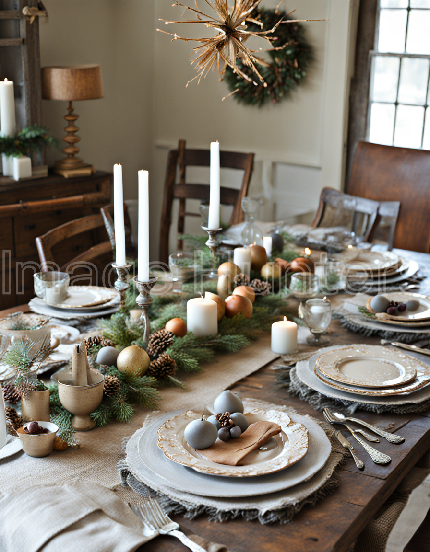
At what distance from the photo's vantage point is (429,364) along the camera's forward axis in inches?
51.4

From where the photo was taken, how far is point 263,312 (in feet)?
5.02

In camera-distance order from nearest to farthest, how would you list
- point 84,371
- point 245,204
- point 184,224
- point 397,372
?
point 84,371, point 397,372, point 245,204, point 184,224

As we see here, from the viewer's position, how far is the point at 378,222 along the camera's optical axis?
7.75ft

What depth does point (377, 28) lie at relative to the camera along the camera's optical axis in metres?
3.19

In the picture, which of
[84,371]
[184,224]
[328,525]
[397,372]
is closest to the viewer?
[328,525]

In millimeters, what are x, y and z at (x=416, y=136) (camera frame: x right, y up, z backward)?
(1125, 777, -3197)

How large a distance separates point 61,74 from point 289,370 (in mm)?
2283

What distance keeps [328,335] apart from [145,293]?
21.4 inches

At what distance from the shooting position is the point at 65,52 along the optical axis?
3.43m

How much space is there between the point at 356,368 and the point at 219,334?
0.35 m

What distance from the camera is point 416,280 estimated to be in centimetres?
185

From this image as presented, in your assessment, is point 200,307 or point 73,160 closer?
point 200,307

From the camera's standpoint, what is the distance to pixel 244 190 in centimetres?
308

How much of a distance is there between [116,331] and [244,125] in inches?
107

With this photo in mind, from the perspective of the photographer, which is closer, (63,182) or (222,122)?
(63,182)

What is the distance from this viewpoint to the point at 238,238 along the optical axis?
2.14 m

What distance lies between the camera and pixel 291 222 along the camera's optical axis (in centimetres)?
345

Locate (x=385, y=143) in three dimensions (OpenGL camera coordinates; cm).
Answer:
(99, 77, -333)

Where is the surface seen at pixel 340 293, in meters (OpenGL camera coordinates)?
(0.39, -0.05, -1.79)

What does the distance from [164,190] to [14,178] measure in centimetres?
82

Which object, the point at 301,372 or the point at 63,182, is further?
the point at 63,182

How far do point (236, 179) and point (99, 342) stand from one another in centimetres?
269
